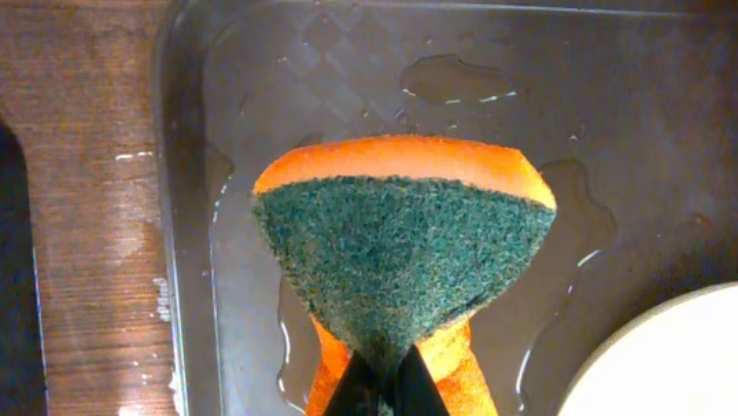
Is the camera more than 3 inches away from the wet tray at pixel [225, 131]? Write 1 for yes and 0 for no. 1
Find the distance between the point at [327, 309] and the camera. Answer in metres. approx. 0.089 metres
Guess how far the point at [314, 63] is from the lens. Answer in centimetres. approx. 18.5 centimetres
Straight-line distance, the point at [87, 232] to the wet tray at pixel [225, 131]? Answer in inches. approx. 3.1 inches
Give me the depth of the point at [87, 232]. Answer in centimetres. approx. 20.4 centimetres
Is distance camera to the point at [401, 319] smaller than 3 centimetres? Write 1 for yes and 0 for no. 0
